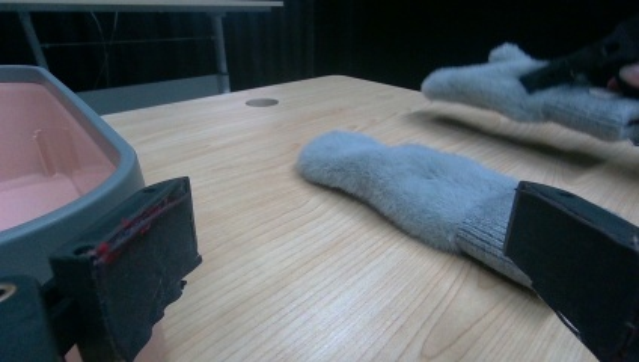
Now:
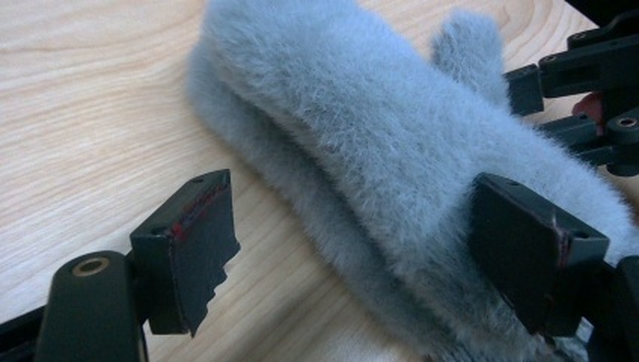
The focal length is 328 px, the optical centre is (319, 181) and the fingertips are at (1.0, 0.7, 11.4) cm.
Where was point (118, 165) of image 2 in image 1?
[271, 198]
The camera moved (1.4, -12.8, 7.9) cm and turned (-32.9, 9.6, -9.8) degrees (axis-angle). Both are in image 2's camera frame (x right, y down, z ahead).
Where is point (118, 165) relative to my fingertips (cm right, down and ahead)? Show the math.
Same point in image 1: (271, 198)
Lens distortion: small
Corrected for the turn = (271, 198) rotated by (32.9, -9.6, 9.8) degrees = (215, -28)
Disparity in y = -28 - 165 = -193 px
Pixels from centre = -28 - 181 = -209 px
Depth = (focal length * move down - pixels from centre * move ahead) / disparity = (328 * (-12.8) - (-209) * 7.9) / (-193) = (-4198.4 - (-1651.1)) / (-193) = -2547.3 / (-193) = 13.2 cm
Right of the camera = (x - centre x) * depth / focal length = (118 - 319) * 13.2 / 328 = -8.1 cm
Down from the camera = (y - centre y) * depth / focal length = (165 - 181) * 13.2 / 328 = -0.6 cm
From the fingertips = (right, down, depth) - fingertips = (-8.1, -0.6, 13.2) - (1.0, 0.7, 11.4) = (-9.1, -1.3, 1.8) cm
Is that point where the fingertips would close? no
